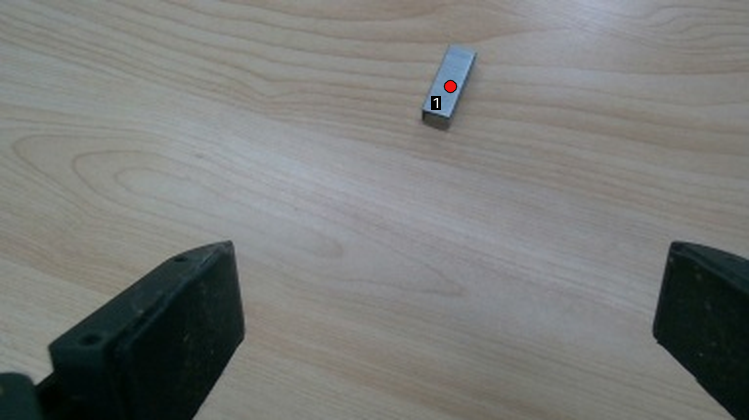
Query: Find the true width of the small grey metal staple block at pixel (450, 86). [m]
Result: 0.013 m.
